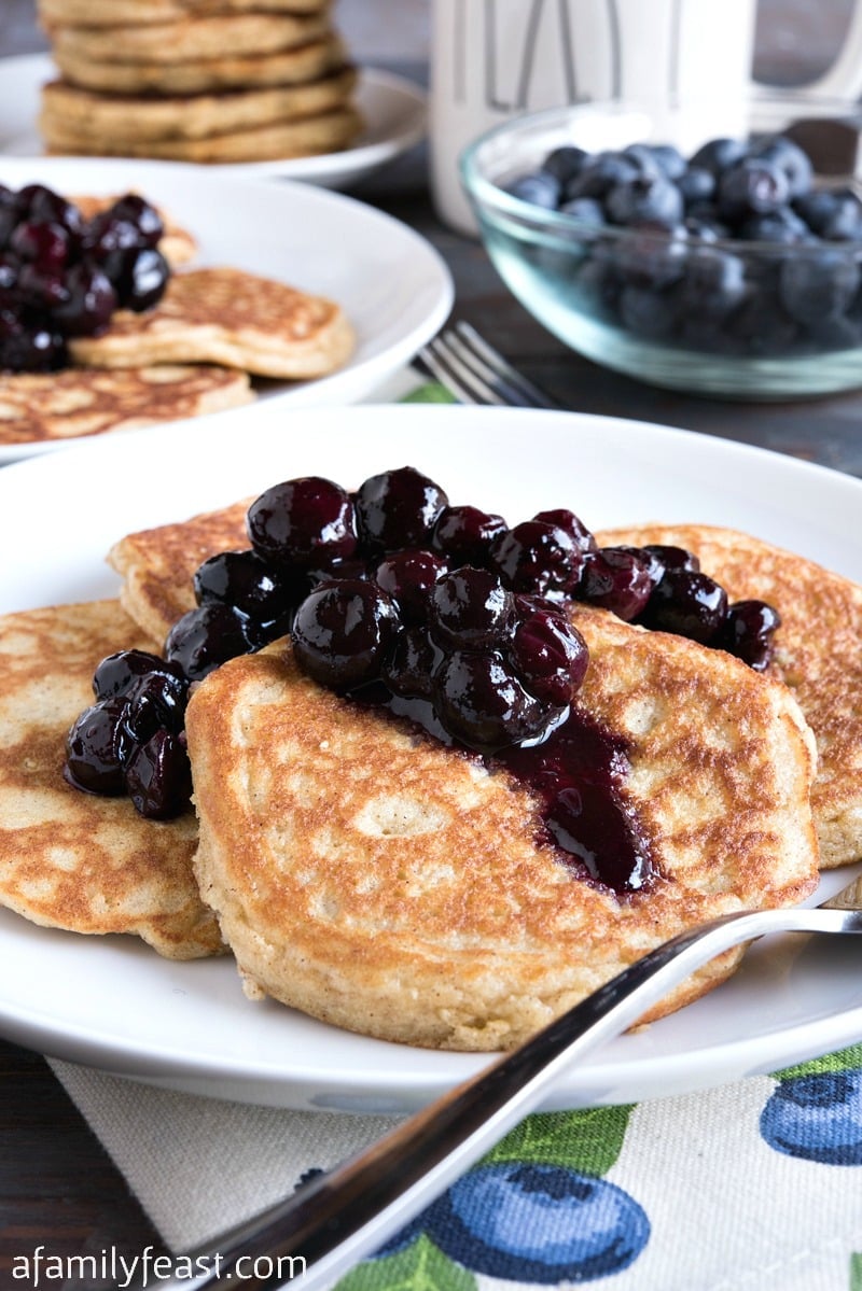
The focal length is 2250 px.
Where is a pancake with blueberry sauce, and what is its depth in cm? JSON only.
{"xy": [466, 767], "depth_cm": 30.4}
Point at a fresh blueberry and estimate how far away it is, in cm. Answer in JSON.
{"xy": [645, 201], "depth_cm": 48.7}
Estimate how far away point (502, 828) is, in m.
0.30
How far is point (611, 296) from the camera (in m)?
0.47
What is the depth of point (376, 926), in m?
0.28
